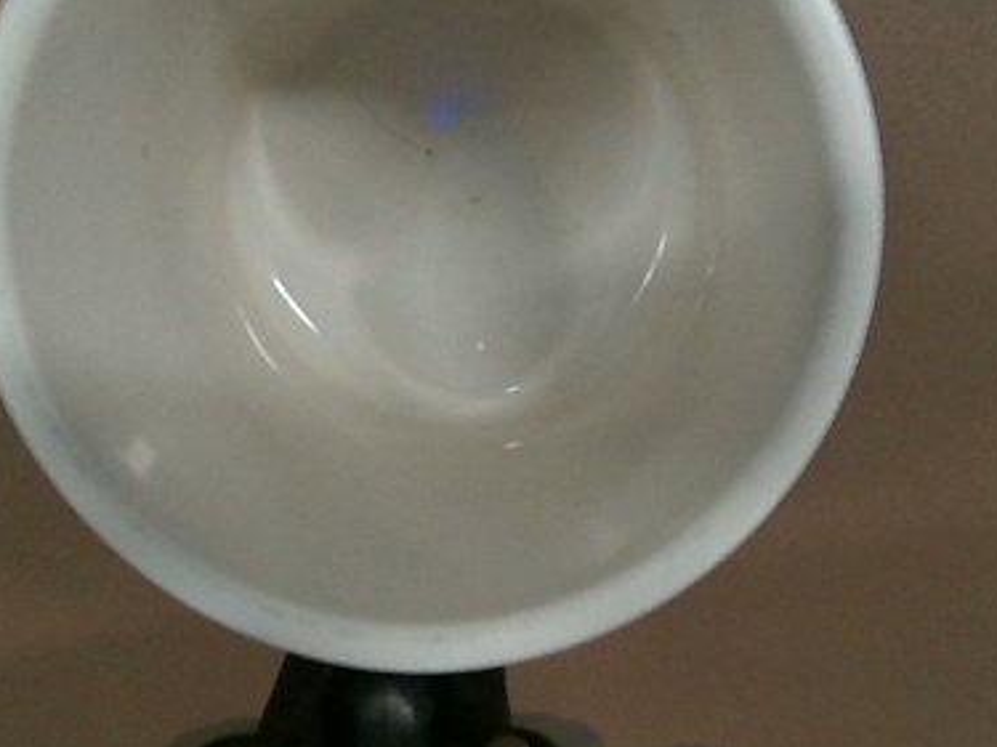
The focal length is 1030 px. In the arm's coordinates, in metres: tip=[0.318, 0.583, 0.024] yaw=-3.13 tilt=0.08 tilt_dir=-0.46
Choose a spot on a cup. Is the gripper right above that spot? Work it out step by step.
Cup: pixel (421, 171)
Where the gripper would land: (399, 668)
Error right in the image ~ 0.003 m
Error up in the image ~ 0.079 m
Image right, in the arm's axes = (cos(yaw), sin(yaw)) = (cos(-3.13), sin(-3.13)) = (-1.000, -0.012)
Image up, in the arm's axes = (-sin(yaw), cos(yaw)) = (0.012, -1.000)
Move = error right * image right + error up * image up = 0.003 * (-1.000, -0.012) + 0.079 * (0.012, -1.000) = (-0.002, -0.079) m
New position = tip + move = (0.318, 0.583) + (-0.002, -0.079) = (0.316, 0.504) m
Distance to move = sqrt((-0.002)**2 + (-0.079)**2) = 0.079 m
Lined up (within 0.02 m)? 0.079 >= 0.02, so no
